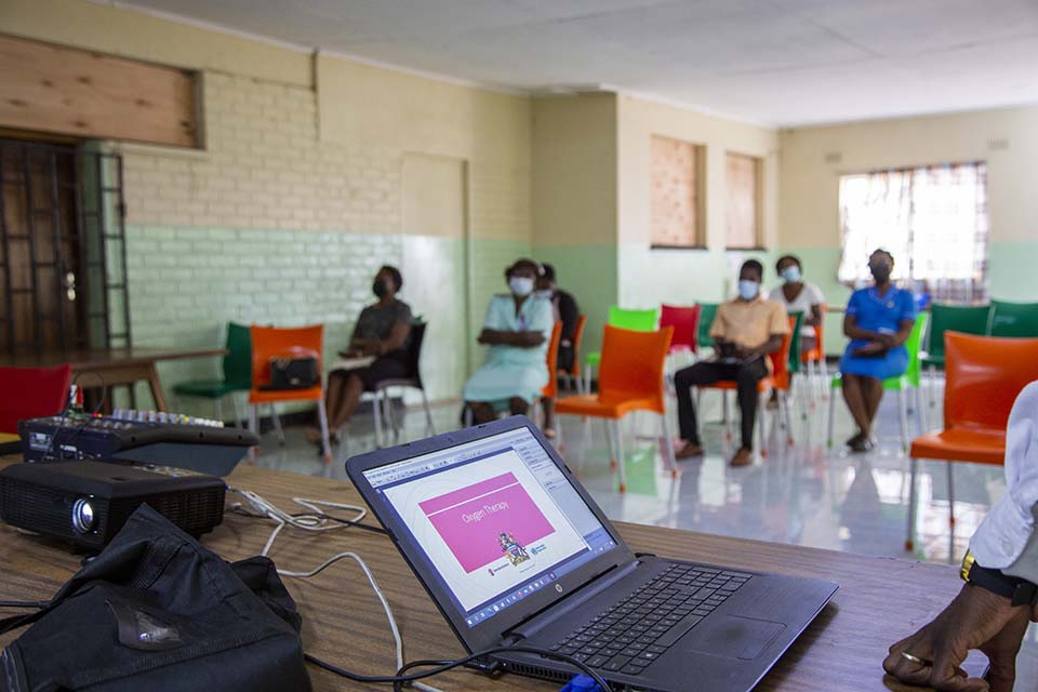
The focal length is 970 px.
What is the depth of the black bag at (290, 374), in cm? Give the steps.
Edges: (261, 387), (319, 381)
Actual span ≈ 35.2 cm
Span in the image = √((319 − 261)² + (387 − 381)²) = 58 px
Depth = focal length × actual span ÷ span in the image = 970 × 35.2 ÷ 58 = 588.7 cm
